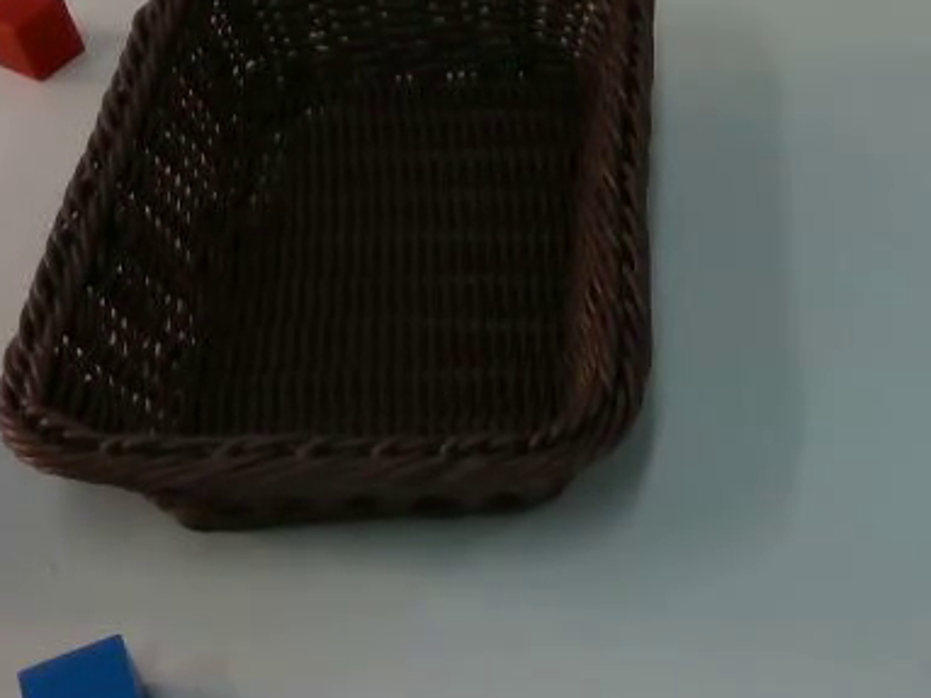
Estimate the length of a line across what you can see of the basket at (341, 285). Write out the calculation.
True span ≈ 19.0 cm
Edge pixels: (56, 216), (644, 220)
Span in pixels = √((644 − 56)² + (220 − 216)²) = 588 px
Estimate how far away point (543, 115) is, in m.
0.61
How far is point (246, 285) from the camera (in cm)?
55.5
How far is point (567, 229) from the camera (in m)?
0.57
